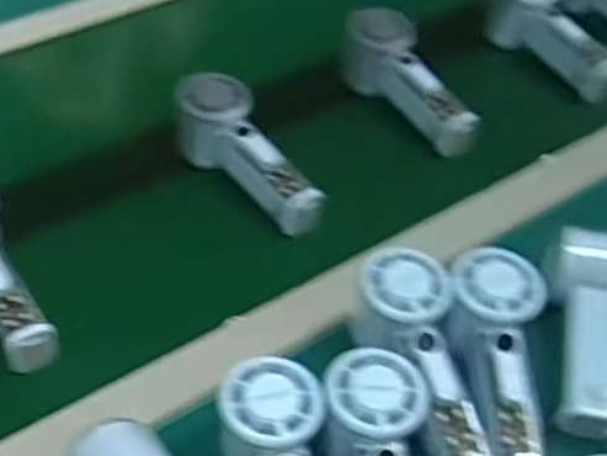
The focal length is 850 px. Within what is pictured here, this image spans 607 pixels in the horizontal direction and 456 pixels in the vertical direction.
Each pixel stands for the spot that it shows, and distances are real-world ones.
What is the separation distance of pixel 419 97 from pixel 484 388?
0.29 m

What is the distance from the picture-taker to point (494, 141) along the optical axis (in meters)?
0.90

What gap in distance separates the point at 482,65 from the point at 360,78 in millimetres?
162

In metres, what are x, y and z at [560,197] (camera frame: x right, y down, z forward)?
(0.191, -0.020, 0.664)

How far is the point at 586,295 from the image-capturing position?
571 mm

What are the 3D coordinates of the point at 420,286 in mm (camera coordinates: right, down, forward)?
(72, 38, 539)

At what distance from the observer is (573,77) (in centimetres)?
81.3

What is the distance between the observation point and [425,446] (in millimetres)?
505

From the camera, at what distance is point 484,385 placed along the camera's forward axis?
52.8 cm

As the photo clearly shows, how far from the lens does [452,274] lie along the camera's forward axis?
0.55 m

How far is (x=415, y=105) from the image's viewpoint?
2.422ft

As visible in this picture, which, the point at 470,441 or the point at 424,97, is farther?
the point at 424,97

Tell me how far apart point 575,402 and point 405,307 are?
0.12 meters

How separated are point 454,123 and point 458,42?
210mm

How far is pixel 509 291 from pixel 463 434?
9.9cm

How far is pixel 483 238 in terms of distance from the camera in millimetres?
667

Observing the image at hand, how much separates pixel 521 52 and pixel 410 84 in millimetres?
173

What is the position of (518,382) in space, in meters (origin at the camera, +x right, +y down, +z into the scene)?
(0.128, 0.093, 0.515)

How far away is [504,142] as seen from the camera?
34.98 inches
